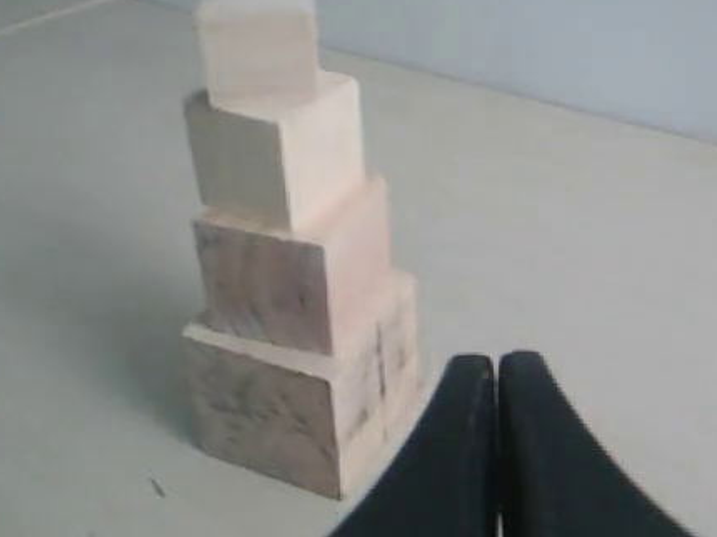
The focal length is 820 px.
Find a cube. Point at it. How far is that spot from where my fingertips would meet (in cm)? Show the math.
Where the fingertips would meet: at (493, 417), depth ≈ 12.0 cm
Cube: at (279, 160), depth ≈ 31.0 cm
Ahead = object depth - fingertip depth = 31.0 - 12.0 = 19.0 cm
Right of the fingertips ≈ -7.8 cm
Down from the fingertips ≈ -4.3 cm
Distance = √(ahead² + right² + down²) = √(19.0² + (-7.8)² + (-4.3)²) = 21.0 cm
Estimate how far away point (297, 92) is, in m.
0.32
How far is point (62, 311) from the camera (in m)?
0.50
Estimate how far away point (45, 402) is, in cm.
43.4
